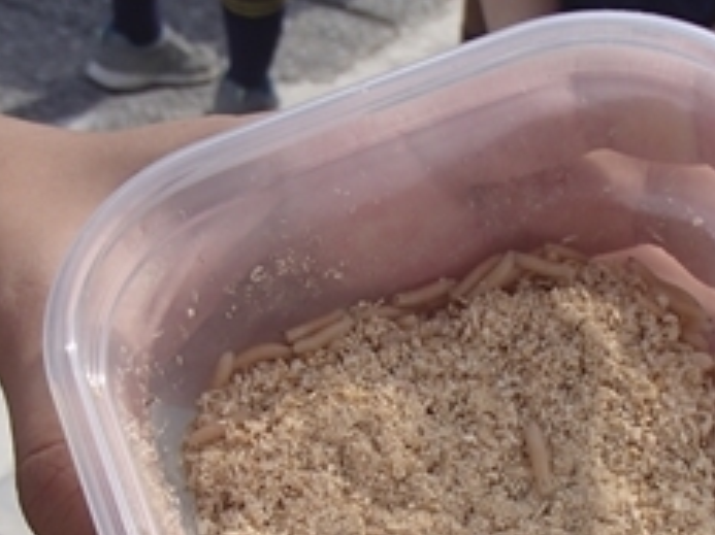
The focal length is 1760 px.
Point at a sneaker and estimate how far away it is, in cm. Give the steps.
Location: (150, 63)
Edges: (85, 66), (218, 63)
Size in the image = √((218 − 85)² + (66 − 63)²) = 133 px
Actual size ≈ 19.0 cm
Depth = focal length × actual size / size in the image = 1760 × 19.0 / 133 = 251.4 cm
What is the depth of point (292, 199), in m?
1.215
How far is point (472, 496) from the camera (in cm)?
119.9
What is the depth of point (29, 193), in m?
1.166
